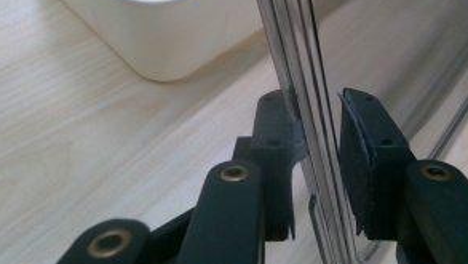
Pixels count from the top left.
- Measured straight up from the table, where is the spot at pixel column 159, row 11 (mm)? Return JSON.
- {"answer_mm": 73}
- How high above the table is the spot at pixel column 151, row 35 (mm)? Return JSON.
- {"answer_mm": 52}
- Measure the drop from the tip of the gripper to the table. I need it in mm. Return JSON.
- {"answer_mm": 107}
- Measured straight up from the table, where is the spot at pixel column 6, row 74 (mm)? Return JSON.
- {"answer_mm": 0}
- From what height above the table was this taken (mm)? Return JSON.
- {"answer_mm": 200}
